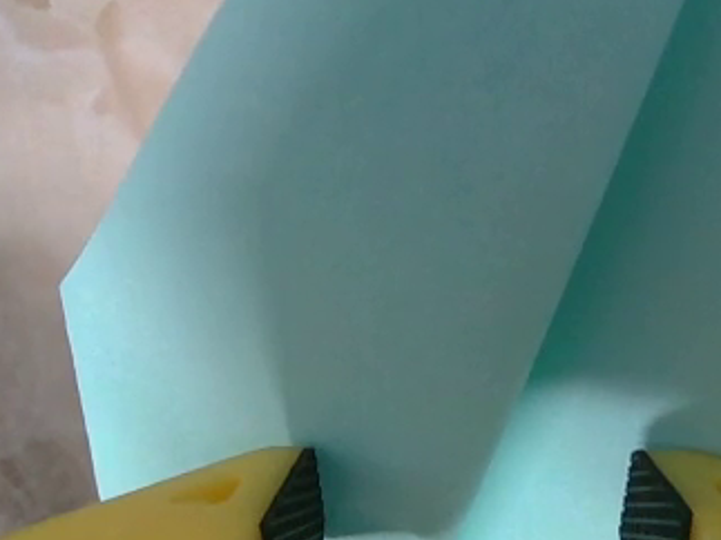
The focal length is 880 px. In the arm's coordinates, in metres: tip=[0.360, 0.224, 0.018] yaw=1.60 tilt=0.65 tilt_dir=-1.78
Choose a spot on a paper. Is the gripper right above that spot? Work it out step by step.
Paper: at (646, 56)
Spot straight below the gripper: (481, 488)
Error right in the picture ≈ 0.014 m
Error up in the picture ≈ 0.048 m
Picture right, in the arm's axes = (cos(yaw), sin(yaw)) = (cos(1.60), sin(1.60)) = (-0.029, 1.000)
Picture up, in the arm's axes = (-sin(yaw), cos(yaw)) = (-1.000, -0.029)
Move = error right × picture right + error up × picture up = 0.014 × (-0.029, 1.000) + 0.048 × (-1.000, -0.029) = (-0.048, 0.013) m
New position = tip + move = (0.360, 0.224) + (-0.048, 0.013) = (0.312, 0.237) m
Length of the move = √((-0.048)² + 0.013²) = 0.050 m
Lined up (within 0.02 m)? 0.050 ≥ 0.02, so no
